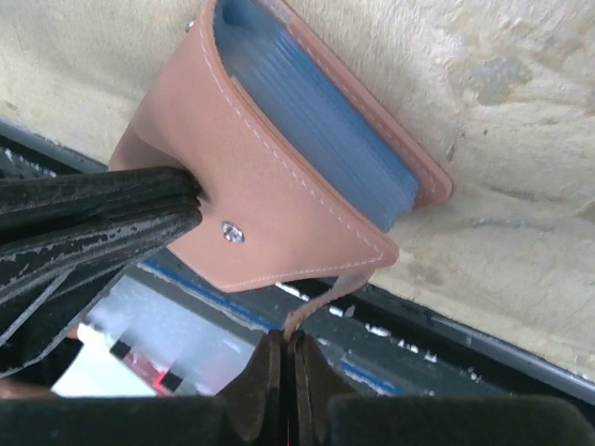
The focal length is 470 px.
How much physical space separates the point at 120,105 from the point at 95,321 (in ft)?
2.02

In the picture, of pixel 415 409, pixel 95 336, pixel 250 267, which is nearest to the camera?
pixel 415 409

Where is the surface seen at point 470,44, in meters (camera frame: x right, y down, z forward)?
(0.033, -0.034, 0.090)

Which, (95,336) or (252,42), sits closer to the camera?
(252,42)

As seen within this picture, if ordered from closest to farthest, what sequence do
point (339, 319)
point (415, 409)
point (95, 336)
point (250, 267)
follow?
point (415, 409), point (250, 267), point (339, 319), point (95, 336)

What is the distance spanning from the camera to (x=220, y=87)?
9.8 centimetres

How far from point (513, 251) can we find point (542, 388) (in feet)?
0.27

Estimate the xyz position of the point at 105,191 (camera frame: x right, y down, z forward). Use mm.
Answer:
(-50, -8, 120)

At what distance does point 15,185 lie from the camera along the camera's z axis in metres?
0.11

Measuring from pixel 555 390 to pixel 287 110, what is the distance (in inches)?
6.01

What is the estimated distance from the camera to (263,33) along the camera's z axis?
10.4 centimetres

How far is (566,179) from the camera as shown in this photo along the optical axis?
0.332 ft

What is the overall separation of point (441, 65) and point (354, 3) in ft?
0.07

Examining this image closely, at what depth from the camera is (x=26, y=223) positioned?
112 mm

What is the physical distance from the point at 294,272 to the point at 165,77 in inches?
2.58

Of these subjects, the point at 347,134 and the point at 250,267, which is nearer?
the point at 347,134

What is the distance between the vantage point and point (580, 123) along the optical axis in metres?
0.09

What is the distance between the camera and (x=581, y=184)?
100mm

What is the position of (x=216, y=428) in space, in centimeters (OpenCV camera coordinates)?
(-0.6, 1.5, 3.4)

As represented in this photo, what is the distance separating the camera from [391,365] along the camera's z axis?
23.4 centimetres

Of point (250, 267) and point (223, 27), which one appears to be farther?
point (250, 267)

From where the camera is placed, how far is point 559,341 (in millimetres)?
149

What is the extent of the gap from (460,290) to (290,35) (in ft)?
0.33
